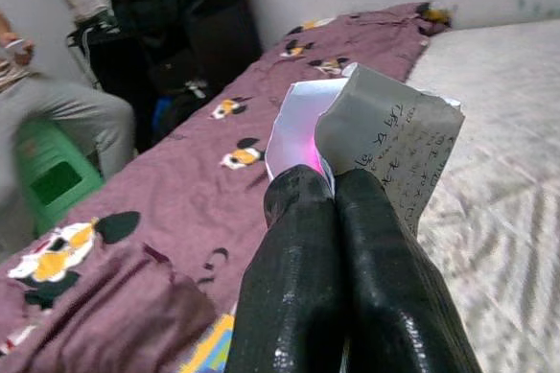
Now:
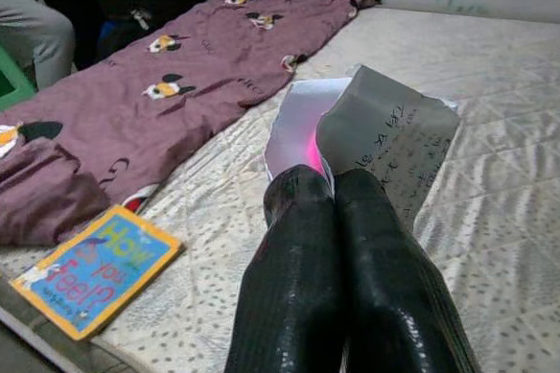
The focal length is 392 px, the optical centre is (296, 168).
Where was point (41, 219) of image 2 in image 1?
[137, 349]
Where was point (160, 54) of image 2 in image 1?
[227, 119]
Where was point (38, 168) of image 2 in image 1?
[127, 279]
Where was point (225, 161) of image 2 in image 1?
hidden
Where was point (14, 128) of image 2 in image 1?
[90, 225]
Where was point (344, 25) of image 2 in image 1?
[420, 55]
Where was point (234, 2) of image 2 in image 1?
[290, 54]
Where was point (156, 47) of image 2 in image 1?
[220, 113]
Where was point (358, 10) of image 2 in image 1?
[429, 37]
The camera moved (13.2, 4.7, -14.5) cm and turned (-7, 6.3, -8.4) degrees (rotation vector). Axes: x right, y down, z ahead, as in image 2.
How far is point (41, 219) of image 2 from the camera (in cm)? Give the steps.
Same point in image 1: (137, 349)
Lens distortion: small
With the camera's turn undone = (137, 349) rotated by (7, -6.3, 8.4) degrees = (71, 274)
Disparity in y = 274 − 219 = 55 px
Pixels from centre = 274 − 168 = 106 px
Depth = (focal length × move down − pixels from centre × move ahead) ÷ disparity = (392 × 4.7 − 106 × (-14.5)) ÷ 55 = (1842.4 − (-1537)) ÷ 55 = 3379.4 ÷ 55 = 61.4 cm
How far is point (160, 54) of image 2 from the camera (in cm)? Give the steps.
Same point in image 1: (227, 119)
Lens distortion: small
With the camera's turn undone = (227, 119) rotated by (7, -6.3, 8.4) degrees = (191, 54)
Disparity in x = 191 − 160 = 31 px
Pixels from centre = 191 − 296 = -105 px
Depth = (focal length × move right − pixels from centre × move ahead) ÷ disparity = (392 × 13.2 − (-105) × (-14.5)) ÷ 31 = (5174.4 − 1522.5) ÷ 31 = 3651.9 ÷ 31 = 117.8 cm
